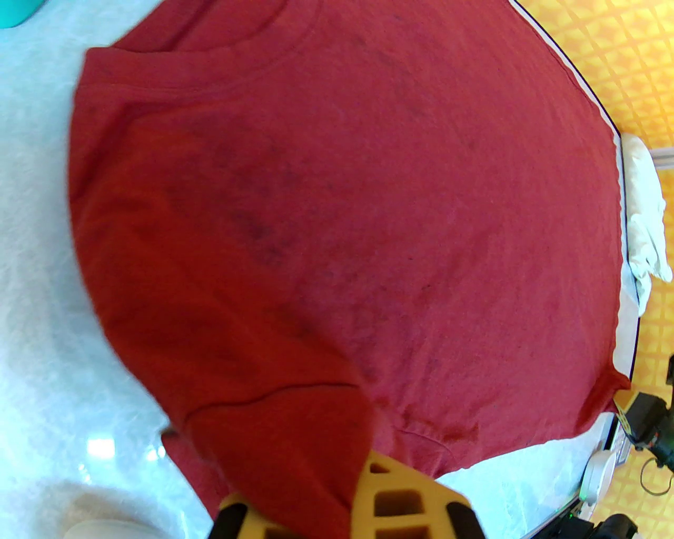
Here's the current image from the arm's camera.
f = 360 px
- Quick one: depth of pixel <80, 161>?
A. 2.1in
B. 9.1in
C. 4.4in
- C
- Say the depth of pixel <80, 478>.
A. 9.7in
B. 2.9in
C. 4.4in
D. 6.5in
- C
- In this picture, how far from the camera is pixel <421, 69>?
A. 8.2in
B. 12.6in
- A
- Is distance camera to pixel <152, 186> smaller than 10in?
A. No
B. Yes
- B
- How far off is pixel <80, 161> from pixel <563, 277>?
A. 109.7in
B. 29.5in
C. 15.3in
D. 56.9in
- C
